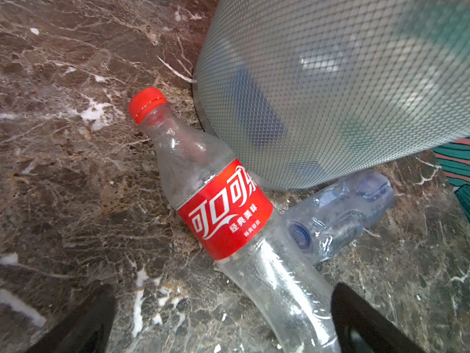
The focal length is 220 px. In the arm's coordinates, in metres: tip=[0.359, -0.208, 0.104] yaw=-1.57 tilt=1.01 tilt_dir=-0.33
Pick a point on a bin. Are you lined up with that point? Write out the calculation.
Bin: pixel (356, 81)
Spot straight below the gripper: (163, 293)
Gap right in the image ≈ 0.064 m
Gap up in the image ≈ 0.101 m
Image right, in the arm's axes = (cos(yaw), sin(yaw)) = (cos(-1.57), sin(-1.57)) = (0.001, -1.000)
Image up, in the arm's axes = (-sin(yaw), cos(yaw)) = (1.000, 0.001)
Move = gap right × image right + gap up × image up = 0.064 × (0.001, -1.000) + 0.101 × (1.000, 0.001) = (0.101, -0.064) m
Target = tip + move = (0.359, -0.208) + (0.101, -0.064) = (0.460, -0.272) m
Distance to move = √(0.101² + (-0.064)²) = 0.120 m
Lined up (within 0.02 m)? 0.120 ≥ 0.02, so no
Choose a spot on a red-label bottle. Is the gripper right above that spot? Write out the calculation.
Red-label bottle: pixel (224, 210)
Spot straight below the gripper: (163, 293)
Gap right in the image ≈ 0.021 m
Gap up in the image ≈ 0.046 m
Image right, in the arm's axes = (cos(yaw), sin(yaw)) = (cos(-1.57), sin(-1.57)) = (0.001, -1.000)
Image up, in the arm's axes = (-sin(yaw), cos(yaw)) = (1.000, 0.001)
Move = gap right × image right + gap up × image up = 0.021 × (0.001, -1.000) + 0.046 × (1.000, 0.001) = (0.046, -0.021) m
Target = tip + move = (0.359, -0.208) + (0.046, -0.021) = (0.405, -0.229) m
Distance to move = √(0.046² + (-0.021)²) = 0.051 m
Lined up (within 0.02 m)? 0.051 ≥ 0.02, so no
